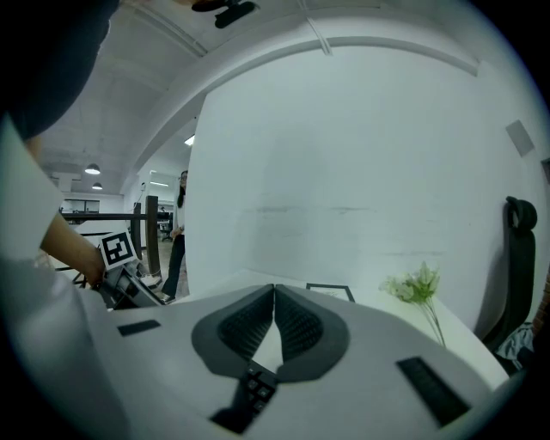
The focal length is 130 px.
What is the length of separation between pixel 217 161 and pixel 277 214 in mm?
482

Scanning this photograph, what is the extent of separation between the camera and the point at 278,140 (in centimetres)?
53.0

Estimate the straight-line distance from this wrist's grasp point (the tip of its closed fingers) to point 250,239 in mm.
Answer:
491

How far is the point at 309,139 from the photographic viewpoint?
47.7 cm

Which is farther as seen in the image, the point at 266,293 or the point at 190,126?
the point at 190,126

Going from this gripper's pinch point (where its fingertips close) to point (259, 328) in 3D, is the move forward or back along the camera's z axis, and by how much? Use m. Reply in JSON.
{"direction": "back", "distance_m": 0.024}

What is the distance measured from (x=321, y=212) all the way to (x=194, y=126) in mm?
3887

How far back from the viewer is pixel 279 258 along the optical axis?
1.723ft

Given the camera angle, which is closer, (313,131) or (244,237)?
(313,131)

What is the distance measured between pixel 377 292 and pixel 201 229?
35.73 inches

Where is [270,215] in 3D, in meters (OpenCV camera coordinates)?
(-0.030, -0.020, 0.544)

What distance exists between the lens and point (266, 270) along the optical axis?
0.55 metres

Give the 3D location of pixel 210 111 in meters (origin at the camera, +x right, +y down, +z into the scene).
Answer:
(-0.503, -0.816, 0.738)

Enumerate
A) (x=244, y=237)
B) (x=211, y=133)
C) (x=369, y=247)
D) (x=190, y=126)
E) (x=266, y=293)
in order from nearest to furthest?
(x=266, y=293) < (x=369, y=247) < (x=244, y=237) < (x=211, y=133) < (x=190, y=126)

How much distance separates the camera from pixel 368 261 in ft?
1.29

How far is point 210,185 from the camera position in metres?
0.69

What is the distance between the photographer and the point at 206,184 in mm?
703

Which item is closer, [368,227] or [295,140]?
[368,227]

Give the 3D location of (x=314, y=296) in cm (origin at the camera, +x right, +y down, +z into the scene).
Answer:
(2.7, 5.5, 8.4)

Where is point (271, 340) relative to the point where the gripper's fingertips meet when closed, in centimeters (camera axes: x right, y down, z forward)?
(-0.6, 20.5, 11.0)

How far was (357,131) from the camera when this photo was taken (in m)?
0.40

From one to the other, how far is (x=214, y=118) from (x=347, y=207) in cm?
99.5

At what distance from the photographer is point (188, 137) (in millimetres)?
2553

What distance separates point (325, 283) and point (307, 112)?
72.9cm

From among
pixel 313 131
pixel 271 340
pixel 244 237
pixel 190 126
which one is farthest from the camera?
pixel 190 126

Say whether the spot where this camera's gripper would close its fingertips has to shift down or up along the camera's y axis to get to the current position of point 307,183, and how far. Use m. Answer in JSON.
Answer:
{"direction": "up", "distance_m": 0.194}

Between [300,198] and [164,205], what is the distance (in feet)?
17.15
